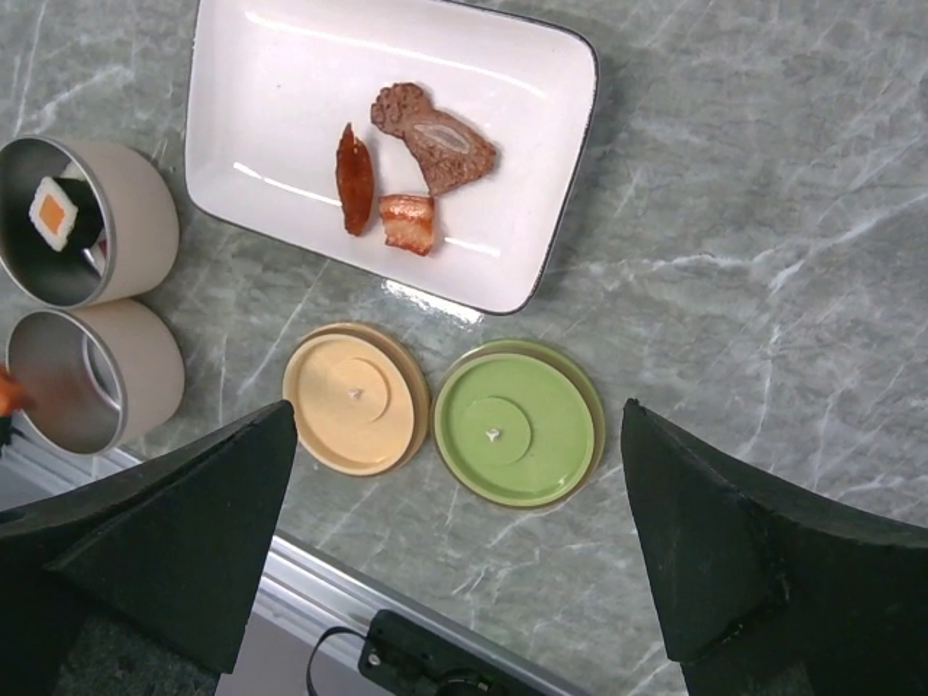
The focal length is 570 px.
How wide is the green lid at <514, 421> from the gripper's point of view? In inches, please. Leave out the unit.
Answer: 4
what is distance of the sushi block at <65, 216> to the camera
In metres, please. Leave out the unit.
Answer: 0.39
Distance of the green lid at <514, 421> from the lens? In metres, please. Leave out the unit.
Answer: 0.37
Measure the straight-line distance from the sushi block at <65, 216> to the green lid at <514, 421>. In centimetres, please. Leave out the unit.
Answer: 34
